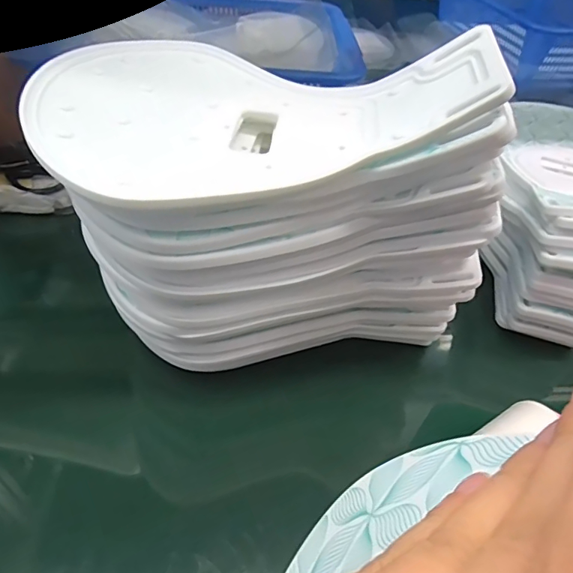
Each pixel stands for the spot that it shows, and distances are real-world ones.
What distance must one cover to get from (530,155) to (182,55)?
338mm

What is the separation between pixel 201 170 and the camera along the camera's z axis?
9.41 inches

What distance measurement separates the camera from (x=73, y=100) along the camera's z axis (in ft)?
0.835

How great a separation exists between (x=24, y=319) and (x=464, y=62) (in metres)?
0.769

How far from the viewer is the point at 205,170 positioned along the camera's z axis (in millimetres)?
239

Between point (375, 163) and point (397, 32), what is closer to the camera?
point (375, 163)

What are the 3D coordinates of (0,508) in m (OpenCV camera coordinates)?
(-0.570, 0.443, 0.910)

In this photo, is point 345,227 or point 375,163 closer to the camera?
point 375,163

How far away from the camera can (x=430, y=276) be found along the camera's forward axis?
308mm

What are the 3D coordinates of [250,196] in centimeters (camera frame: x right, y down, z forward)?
(-1.9, -4.7, 23.7)

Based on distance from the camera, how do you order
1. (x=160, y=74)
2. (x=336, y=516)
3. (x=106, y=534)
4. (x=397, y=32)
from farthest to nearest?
(x=106, y=534) → (x=397, y=32) → (x=160, y=74) → (x=336, y=516)

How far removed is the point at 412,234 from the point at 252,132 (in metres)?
0.125

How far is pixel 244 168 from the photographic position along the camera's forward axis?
245mm

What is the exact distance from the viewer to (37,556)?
987mm

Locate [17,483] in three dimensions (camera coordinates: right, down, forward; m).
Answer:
(-0.546, 0.400, 0.927)

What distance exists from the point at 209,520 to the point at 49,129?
1.138m

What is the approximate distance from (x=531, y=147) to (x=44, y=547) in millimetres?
1180

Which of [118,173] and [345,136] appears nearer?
[118,173]

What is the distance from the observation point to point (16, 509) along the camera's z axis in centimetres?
93.5

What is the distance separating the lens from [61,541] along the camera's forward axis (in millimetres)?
1017

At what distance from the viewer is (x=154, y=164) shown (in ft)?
0.776

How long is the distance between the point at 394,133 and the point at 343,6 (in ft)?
3.394

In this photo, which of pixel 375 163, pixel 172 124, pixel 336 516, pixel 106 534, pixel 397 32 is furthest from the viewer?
pixel 106 534
